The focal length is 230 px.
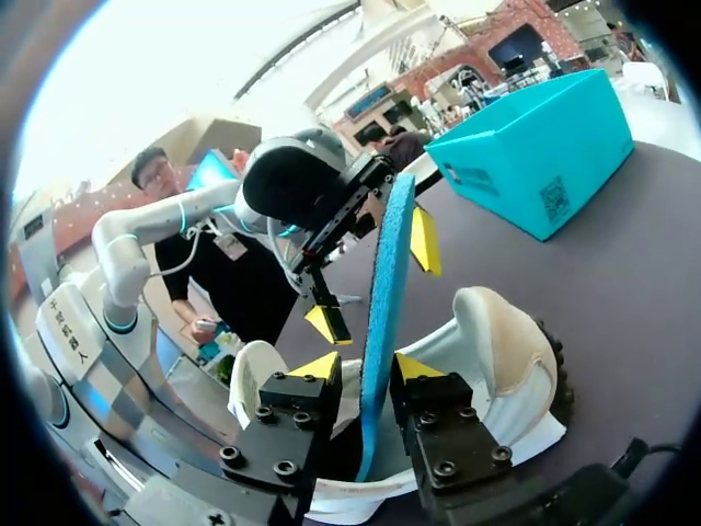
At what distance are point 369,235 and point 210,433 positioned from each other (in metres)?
0.948

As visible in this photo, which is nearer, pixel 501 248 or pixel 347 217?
pixel 347 217

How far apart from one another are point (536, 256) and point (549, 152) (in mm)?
122

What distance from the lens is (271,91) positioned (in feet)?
16.872

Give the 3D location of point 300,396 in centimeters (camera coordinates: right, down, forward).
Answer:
(-2.3, 4.4, 6.8)

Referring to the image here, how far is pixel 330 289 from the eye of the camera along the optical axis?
0.654 m

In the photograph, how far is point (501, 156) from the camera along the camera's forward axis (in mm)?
189

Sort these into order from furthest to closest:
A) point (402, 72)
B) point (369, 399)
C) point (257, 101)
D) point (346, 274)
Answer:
point (257, 101), point (402, 72), point (346, 274), point (369, 399)

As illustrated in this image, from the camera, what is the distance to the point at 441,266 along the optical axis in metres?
0.348

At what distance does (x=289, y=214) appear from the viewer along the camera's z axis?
0.194 m

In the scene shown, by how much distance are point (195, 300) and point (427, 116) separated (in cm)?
496.3

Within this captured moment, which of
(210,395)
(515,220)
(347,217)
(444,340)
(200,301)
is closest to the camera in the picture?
(444,340)

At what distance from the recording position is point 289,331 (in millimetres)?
629

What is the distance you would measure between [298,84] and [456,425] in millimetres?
7898

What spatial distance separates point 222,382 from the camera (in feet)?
6.292

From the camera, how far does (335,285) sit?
65.5 cm

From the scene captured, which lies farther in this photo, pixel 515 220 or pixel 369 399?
pixel 515 220

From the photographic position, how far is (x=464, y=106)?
357.3 centimetres

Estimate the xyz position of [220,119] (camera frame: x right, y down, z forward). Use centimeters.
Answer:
(-385.4, -393.4, 420.4)

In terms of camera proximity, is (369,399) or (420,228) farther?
(420,228)

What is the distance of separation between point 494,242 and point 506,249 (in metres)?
0.030

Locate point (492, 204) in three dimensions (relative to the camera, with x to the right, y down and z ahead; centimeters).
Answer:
(20.1, -10.4, 32.2)

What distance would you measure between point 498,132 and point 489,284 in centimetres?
17.1
